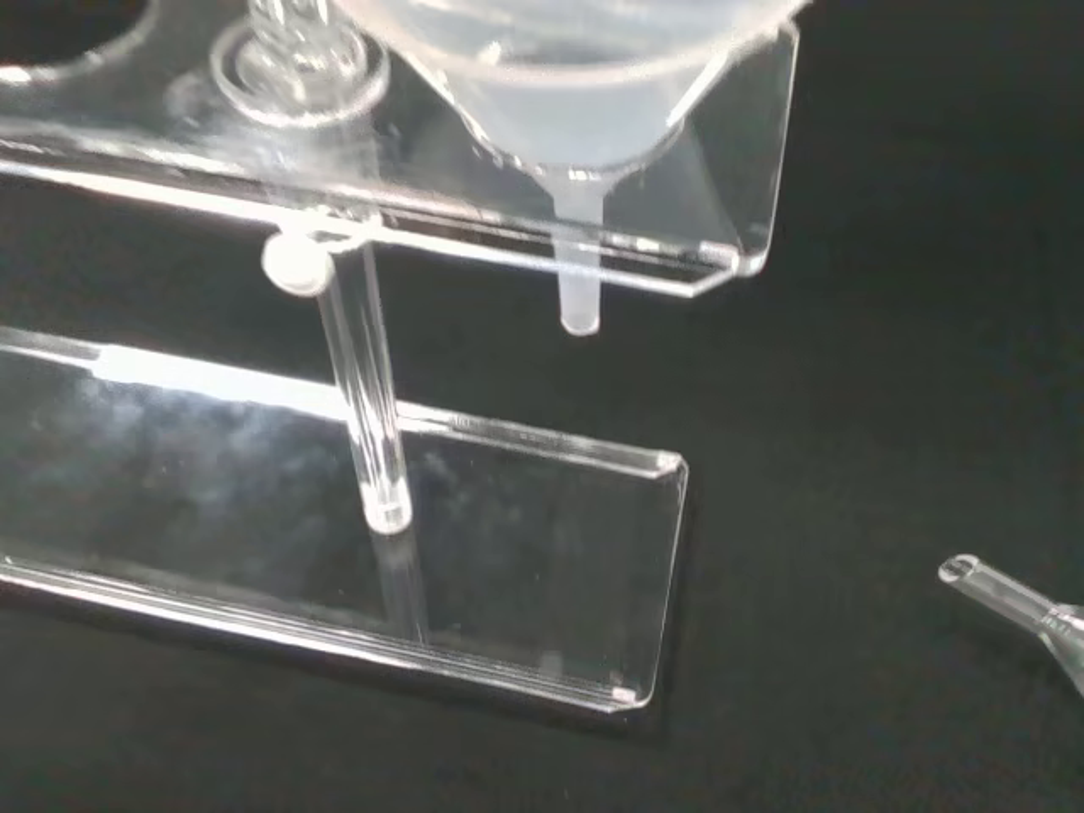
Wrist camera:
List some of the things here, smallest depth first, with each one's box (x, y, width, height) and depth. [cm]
clear glass tube: [318, 246, 94, 289]; 26.6 cm
glass separatory funnel: [938, 554, 146, 140]; 34.4 cm
clear acrylic stand: [0, 0, 798, 711]; 36.6 cm

